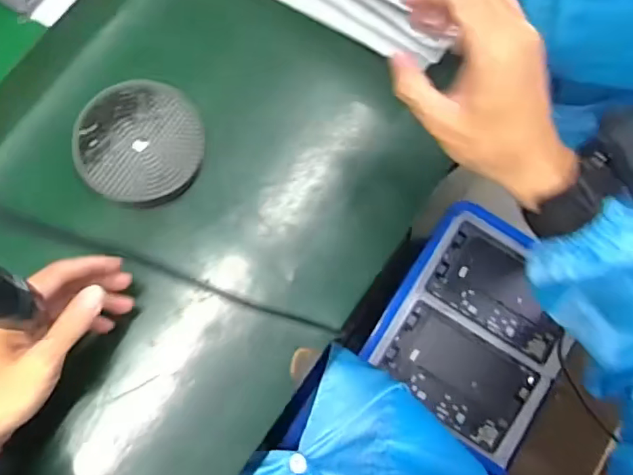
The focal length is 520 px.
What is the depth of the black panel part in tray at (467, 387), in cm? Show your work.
Edge pixels: (394, 336), (517, 416)
Actual span ≈ 26.6 cm
Span in pixels = √((517 - 394)² + (416 - 336)²) = 147 px
Depth = focal length · actual span / span in pixels = 520 · 26.6 / 147 = 94.1 cm
